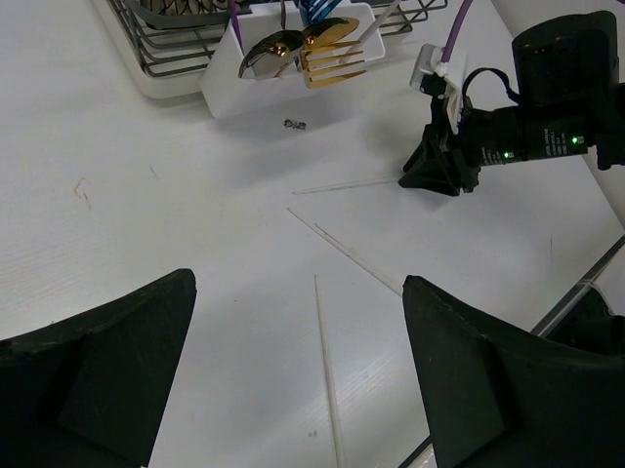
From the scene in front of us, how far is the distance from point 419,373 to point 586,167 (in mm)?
786

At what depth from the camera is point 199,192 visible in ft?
1.270

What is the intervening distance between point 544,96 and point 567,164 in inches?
17.28

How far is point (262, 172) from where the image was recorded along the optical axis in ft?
1.392

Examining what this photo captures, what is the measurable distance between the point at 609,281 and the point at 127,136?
0.747 m

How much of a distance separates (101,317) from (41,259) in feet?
0.913

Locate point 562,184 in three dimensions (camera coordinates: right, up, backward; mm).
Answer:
(441, 93, -668)

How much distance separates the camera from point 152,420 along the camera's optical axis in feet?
0.371

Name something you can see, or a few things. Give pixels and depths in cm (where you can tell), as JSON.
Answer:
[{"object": "gold fork", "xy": [339, 62]}, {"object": "chopstick", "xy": [327, 380], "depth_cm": 38.9}]

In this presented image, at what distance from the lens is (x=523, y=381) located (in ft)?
0.210

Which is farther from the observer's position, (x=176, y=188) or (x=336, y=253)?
(x=336, y=253)

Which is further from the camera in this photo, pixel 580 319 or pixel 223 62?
pixel 580 319

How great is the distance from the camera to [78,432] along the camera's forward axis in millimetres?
78

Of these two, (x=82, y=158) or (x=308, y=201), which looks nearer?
(x=82, y=158)

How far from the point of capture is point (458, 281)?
1.644 feet

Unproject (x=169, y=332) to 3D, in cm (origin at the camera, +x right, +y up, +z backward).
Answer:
(-4.7, -3.1, -12.5)

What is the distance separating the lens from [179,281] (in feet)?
0.441

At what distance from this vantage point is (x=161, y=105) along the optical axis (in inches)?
15.59
